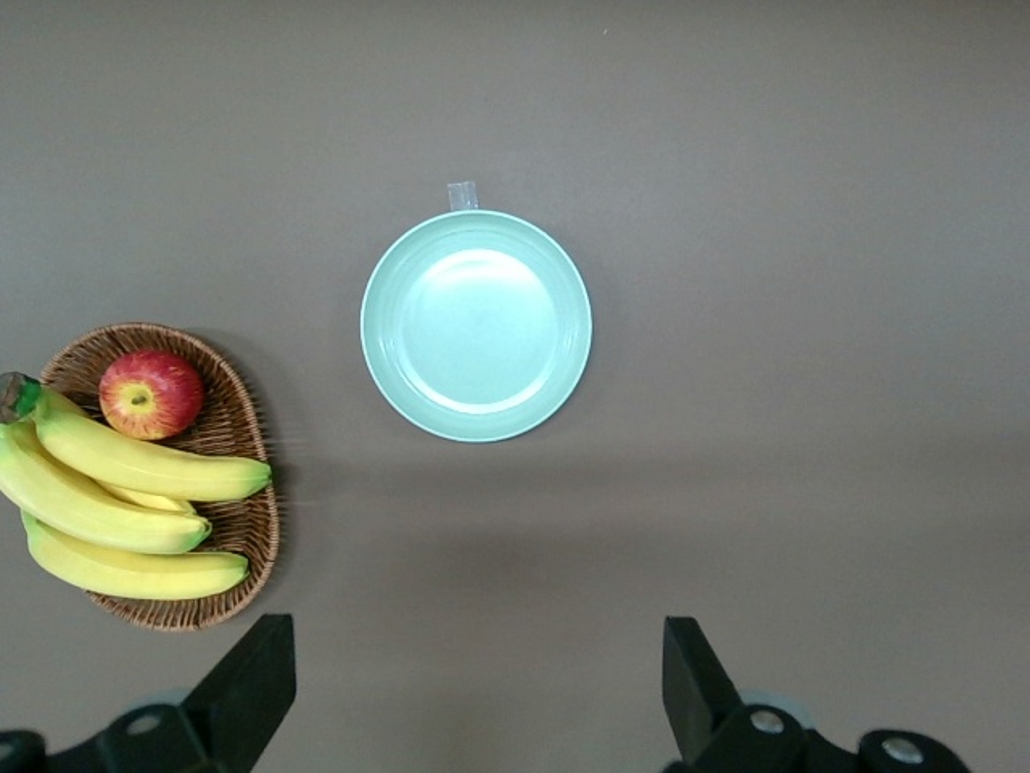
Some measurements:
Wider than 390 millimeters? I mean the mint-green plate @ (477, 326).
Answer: No.
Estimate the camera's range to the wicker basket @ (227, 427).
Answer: I'd say 56.0 centimeters.
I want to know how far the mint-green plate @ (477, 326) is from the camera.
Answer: The camera is 55.1 centimeters from the mint-green plate @ (477, 326).
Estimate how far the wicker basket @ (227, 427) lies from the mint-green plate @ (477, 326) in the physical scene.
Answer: Approximately 24.3 centimeters.
